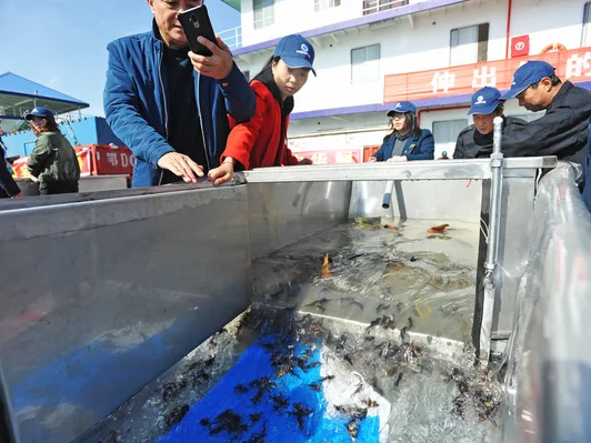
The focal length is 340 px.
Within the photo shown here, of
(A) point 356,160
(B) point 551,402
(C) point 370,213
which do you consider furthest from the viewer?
(A) point 356,160

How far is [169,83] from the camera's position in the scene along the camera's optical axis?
2030mm

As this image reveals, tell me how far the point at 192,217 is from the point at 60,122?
59.4ft

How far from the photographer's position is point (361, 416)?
1418mm

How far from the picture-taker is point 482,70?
11.3 m

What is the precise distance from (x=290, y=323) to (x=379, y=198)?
2.77 m

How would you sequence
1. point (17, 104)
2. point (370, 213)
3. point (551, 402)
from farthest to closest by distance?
1. point (17, 104)
2. point (370, 213)
3. point (551, 402)

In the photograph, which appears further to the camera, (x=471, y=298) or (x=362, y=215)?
(x=362, y=215)

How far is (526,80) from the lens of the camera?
8.89 ft

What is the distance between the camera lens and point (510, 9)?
1164 centimetres

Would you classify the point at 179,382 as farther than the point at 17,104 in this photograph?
No

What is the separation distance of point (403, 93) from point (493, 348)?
1270 cm

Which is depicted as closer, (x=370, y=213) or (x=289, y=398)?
(x=289, y=398)

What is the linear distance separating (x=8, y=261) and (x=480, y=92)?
12.7ft

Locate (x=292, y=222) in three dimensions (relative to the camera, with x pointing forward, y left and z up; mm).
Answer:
(3219, 27, -10)

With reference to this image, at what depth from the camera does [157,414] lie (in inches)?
57.3

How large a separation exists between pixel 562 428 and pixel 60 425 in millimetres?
1374

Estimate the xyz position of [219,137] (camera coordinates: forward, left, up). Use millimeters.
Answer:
(2201, 489, 542)

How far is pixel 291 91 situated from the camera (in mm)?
2535

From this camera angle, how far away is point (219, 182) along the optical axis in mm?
1860

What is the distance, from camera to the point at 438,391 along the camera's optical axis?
1.48 meters

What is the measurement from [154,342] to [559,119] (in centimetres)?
275

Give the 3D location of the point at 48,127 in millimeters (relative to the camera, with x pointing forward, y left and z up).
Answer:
(4283, 3082, 1177)
